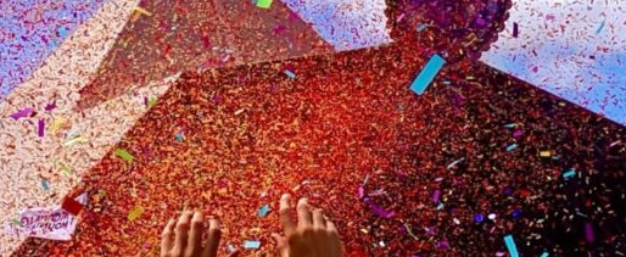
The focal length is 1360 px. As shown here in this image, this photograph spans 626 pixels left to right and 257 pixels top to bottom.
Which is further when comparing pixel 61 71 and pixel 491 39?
pixel 61 71

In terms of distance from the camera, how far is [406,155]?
18485mm

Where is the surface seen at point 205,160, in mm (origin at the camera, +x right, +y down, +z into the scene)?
(-1413, 415, 17844)

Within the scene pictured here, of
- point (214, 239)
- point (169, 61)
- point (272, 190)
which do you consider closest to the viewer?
point (214, 239)

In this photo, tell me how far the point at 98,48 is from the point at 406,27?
5736mm

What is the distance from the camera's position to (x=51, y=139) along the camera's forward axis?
68.1 feet

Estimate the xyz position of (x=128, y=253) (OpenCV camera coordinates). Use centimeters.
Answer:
(-240, 163, 1764)

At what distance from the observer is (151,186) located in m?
18.0

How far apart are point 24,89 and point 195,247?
70.6 feet

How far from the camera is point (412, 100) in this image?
18.8 metres

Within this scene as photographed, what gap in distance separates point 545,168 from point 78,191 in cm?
656

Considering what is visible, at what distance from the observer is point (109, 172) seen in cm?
1820

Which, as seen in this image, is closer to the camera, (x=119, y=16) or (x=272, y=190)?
(x=272, y=190)

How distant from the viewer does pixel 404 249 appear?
18531 millimetres

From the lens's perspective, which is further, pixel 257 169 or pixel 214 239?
pixel 257 169

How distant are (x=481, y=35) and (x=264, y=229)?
4177 mm

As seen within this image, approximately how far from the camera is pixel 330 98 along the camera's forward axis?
60.9ft

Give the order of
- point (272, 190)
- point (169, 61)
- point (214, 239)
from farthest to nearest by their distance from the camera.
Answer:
point (169, 61)
point (272, 190)
point (214, 239)

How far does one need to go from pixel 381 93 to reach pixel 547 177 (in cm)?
273

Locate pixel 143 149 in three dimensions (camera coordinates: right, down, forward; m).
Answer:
(-2.29, 0.28, 18.33)

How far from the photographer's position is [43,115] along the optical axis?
73.0 feet

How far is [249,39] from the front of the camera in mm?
22021

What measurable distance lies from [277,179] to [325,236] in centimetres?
1557
